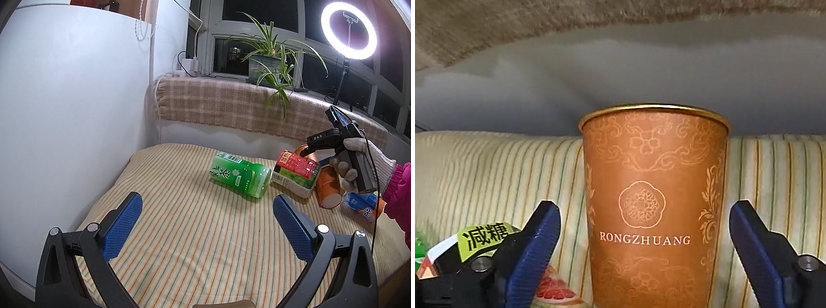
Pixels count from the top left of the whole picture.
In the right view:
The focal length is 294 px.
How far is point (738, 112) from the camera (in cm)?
19.3
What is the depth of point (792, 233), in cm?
12.8
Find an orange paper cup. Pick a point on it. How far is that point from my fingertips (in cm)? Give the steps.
Where the fingertips would meet: pixel (647, 208), depth ≈ 12.9 cm
Orange paper cup: pixel (653, 217), depth ≈ 9.8 cm
Ahead = object depth - fingertip depth = 9.8 - 12.9 = -3.1 cm
Right of the fingertips ≈ 0.2 cm
Down from the fingertips ≈ -0.6 cm
Total distance = √(ahead² + right² + down²) = √((-3.1)² + 0.2² + (-0.6)²) = 3.2 cm
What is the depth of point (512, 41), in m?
0.160
